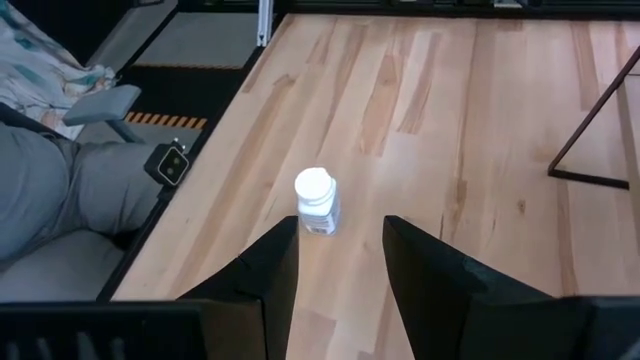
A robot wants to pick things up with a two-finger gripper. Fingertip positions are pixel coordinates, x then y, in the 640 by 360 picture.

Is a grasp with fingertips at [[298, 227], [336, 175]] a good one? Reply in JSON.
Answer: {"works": true}

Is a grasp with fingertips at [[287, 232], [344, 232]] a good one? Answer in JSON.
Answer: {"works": false, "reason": "misses"}

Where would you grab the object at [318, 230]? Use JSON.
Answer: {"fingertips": [[291, 199], [345, 200]]}

